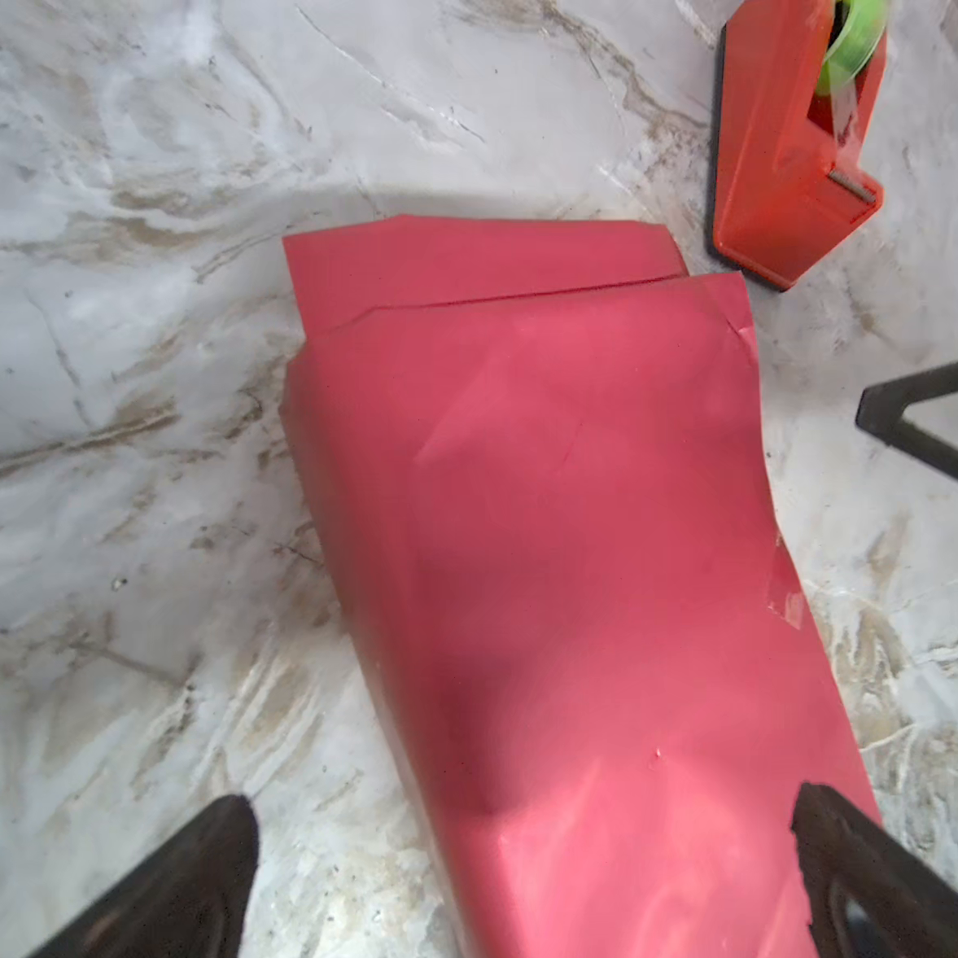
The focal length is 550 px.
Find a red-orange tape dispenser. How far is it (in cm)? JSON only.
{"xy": [788, 143], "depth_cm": 27.0}
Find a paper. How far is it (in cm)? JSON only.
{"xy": [560, 550], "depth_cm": 15.0}
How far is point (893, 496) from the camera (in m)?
0.34
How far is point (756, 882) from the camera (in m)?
0.16
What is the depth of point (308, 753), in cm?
18.7
